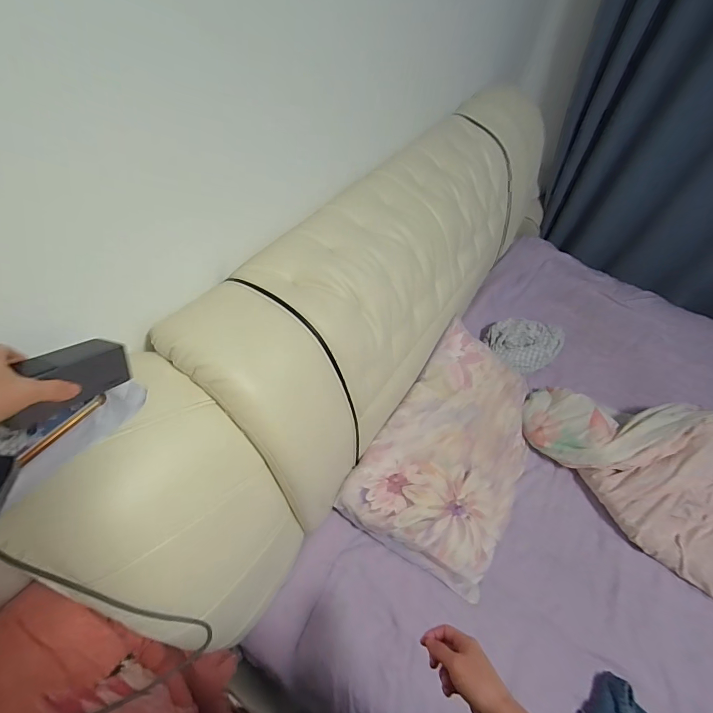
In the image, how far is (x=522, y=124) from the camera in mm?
1335

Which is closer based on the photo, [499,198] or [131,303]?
[131,303]

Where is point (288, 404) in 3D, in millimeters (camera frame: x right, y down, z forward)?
(-115, 81, 599)

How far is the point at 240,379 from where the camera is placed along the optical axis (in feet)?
1.818

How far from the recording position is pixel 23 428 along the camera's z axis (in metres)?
0.420

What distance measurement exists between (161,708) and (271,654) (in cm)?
27.5

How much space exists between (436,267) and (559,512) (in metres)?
0.758

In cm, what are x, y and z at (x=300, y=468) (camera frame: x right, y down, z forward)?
(-10.6, 21.0, 67.1)

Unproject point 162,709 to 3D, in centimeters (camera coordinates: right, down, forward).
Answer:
(-28.6, 52.0, 52.6)

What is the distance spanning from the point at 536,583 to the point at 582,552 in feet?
0.531

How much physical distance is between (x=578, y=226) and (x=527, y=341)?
1.020 meters

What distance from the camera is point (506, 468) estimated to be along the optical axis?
1013 millimetres

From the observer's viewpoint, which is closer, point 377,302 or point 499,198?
point 377,302

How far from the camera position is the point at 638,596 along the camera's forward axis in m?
0.895

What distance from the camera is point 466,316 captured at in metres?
1.316

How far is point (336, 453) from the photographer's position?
0.768m

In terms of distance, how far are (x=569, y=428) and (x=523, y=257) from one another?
813 millimetres

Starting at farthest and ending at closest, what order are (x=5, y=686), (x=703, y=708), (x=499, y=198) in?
(x=499, y=198)
(x=703, y=708)
(x=5, y=686)

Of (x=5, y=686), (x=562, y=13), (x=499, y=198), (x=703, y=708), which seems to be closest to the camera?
(x=5, y=686)

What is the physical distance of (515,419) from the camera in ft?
3.565

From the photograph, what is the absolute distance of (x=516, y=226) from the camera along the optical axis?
1.478 metres

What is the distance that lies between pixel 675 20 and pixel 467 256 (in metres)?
1.189

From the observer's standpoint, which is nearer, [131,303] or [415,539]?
[131,303]
